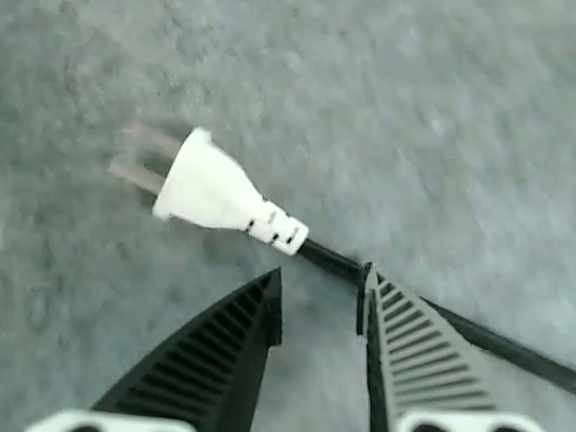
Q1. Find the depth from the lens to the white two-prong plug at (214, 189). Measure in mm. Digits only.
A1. 120

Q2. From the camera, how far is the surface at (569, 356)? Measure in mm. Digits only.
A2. 113

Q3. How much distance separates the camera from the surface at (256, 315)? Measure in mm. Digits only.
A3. 109

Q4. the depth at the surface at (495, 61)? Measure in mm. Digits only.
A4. 117

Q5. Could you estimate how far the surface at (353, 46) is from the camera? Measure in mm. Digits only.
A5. 123

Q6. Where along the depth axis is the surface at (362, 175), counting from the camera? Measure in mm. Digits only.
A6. 123

